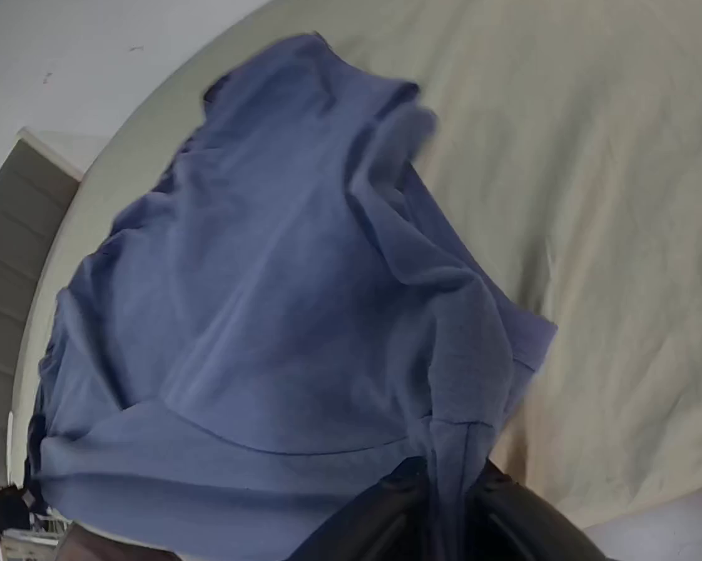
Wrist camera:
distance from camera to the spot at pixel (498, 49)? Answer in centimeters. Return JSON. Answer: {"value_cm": 21.5}
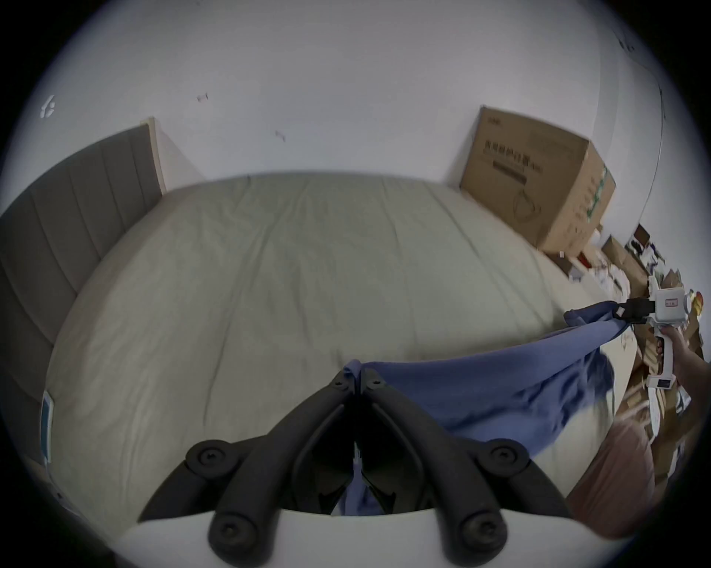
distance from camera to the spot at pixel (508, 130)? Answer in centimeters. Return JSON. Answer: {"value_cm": 58.9}
